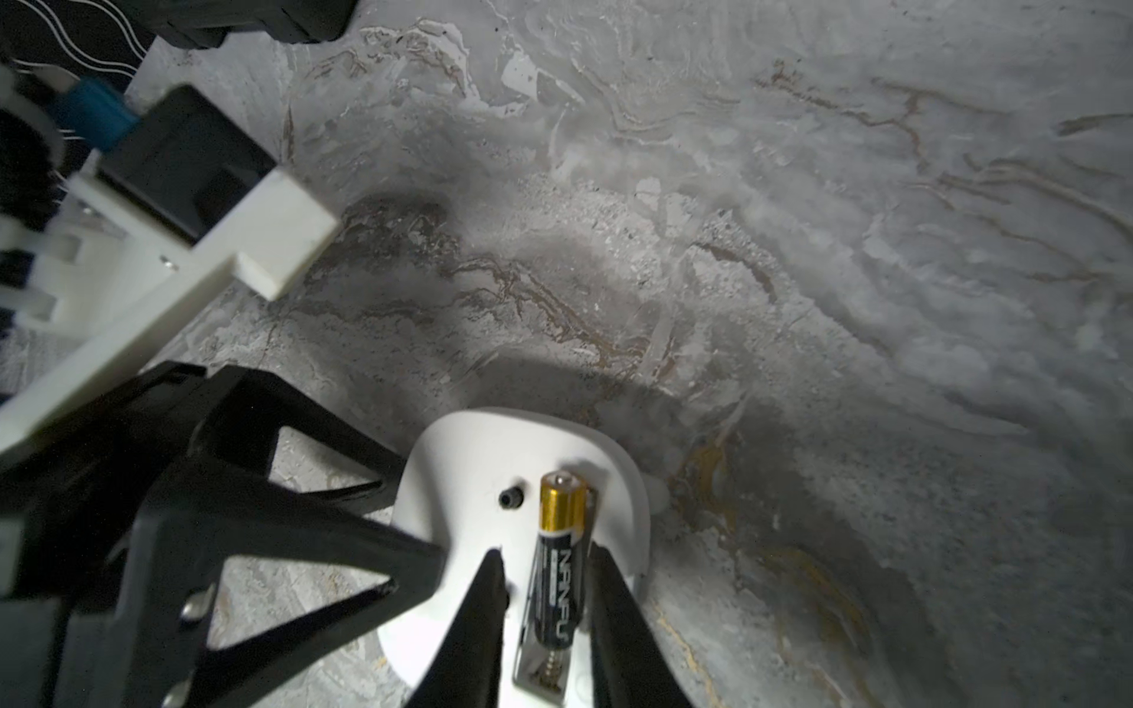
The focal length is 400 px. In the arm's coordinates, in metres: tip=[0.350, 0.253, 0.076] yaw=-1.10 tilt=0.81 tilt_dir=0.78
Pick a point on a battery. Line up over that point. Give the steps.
Battery: pixel (558, 570)
Going straight down, the gripper lands at: (565, 563)
Gap right in the image: about -0.002 m
Gap up in the image: about -0.001 m
Image right, in the arm's axes = (cos(yaw), sin(yaw)) = (cos(-1.10), sin(-1.10)) = (0.454, -0.891)
Image up, in the arm's axes = (-sin(yaw), cos(yaw)) = (0.891, 0.454)
Move = gap right * image right + gap up * image up = -0.002 * (0.454, -0.891) + (-0.001) * (0.891, 0.454) = (-0.002, 0.001) m
Goal = tip + move = (0.350, 0.253) + (-0.002, 0.001) = (0.348, 0.254) m
Distance to move = sqrt((-0.002)^2 + 0.001^2) = 0.002 m
Lined up to begin with (within 0.02 m)? 0.002 < 0.02, so yes
